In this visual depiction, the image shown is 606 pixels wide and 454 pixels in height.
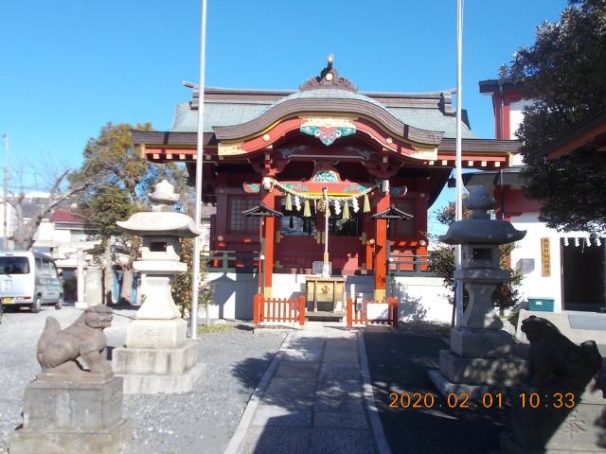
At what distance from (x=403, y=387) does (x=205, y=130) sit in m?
10.7

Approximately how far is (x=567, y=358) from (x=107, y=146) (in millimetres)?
21028

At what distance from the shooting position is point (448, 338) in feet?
34.8

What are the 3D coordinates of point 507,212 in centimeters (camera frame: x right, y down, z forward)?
(659, -47, 1499)

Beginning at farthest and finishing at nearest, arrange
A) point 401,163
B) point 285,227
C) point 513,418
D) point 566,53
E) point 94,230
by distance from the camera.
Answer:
point 94,230, point 285,227, point 401,163, point 566,53, point 513,418

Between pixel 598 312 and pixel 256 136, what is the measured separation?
1224 cm

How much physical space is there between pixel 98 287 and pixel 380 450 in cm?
1752

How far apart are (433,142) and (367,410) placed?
8.85 metres

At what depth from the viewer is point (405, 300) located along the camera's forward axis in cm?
1329

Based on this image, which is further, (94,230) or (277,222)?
(94,230)

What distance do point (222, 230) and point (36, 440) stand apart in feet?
37.9

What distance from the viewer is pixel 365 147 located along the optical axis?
13.4m

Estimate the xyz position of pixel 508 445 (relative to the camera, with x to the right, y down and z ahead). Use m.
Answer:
(1.82, 1.93, 4.11)

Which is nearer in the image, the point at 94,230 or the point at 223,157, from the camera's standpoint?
the point at 223,157

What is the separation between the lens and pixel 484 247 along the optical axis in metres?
6.62

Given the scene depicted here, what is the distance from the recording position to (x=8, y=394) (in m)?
6.20

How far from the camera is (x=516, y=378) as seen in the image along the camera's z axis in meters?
6.12

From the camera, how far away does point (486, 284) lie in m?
6.47

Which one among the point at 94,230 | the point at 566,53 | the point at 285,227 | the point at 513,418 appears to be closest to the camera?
the point at 513,418

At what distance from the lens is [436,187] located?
17172mm

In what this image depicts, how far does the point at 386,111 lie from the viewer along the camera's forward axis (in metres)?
12.5

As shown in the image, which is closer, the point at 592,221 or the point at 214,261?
the point at 592,221

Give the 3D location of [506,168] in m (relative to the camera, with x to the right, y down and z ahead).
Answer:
(6.26, -1.80, 14.31)
